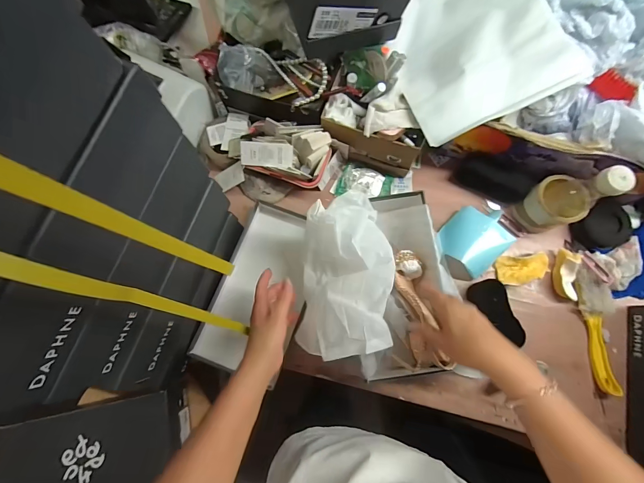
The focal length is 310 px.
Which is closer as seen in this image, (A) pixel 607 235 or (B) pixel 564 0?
(B) pixel 564 0

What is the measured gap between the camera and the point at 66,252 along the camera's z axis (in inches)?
10.08

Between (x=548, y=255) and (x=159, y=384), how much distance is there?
729 millimetres

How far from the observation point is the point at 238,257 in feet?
2.00

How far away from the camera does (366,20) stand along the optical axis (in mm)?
477

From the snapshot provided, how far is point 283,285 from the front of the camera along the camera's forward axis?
43.6 cm

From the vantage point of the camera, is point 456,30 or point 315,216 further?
point 456,30

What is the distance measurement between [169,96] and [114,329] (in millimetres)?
383

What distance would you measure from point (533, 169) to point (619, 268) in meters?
0.23

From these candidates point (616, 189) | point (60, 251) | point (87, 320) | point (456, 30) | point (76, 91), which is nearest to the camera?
point (76, 91)

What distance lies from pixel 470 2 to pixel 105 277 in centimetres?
66.4

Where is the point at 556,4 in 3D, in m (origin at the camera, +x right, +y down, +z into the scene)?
(0.364, -0.367, 0.481)

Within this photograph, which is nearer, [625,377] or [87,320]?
[87,320]

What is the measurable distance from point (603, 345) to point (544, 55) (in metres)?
0.50

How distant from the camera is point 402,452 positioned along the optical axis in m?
0.38

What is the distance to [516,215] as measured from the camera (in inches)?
23.74

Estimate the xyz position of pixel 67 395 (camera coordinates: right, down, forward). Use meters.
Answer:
(-0.255, 0.155, 0.310)

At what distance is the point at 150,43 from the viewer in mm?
633

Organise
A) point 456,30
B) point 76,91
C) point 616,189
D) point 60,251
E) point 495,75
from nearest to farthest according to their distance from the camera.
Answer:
1. point 76,91
2. point 60,251
3. point 616,189
4. point 495,75
5. point 456,30

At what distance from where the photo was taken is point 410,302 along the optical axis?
0.52 metres

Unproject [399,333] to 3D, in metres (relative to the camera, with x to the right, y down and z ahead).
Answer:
(0.126, 0.148, 0.502)

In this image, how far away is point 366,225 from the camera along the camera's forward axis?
1.488ft

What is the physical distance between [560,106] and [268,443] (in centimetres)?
83.1
